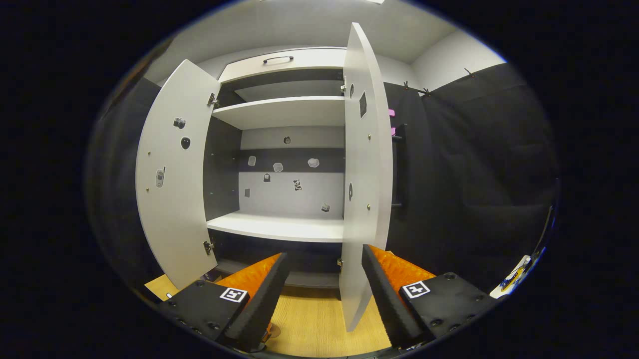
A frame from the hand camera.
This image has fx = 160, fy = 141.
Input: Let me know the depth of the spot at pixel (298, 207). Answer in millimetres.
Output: 770 mm, roughly.
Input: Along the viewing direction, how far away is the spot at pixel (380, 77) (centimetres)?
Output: The camera is 15.1 cm from the spot at pixel (380, 77).
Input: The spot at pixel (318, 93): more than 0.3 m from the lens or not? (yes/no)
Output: Yes.
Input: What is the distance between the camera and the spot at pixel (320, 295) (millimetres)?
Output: 464 mm.
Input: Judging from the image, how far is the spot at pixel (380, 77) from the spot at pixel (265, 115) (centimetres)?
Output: Roughly 47.9 cm in a straight line.
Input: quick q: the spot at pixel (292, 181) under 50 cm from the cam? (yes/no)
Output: No.
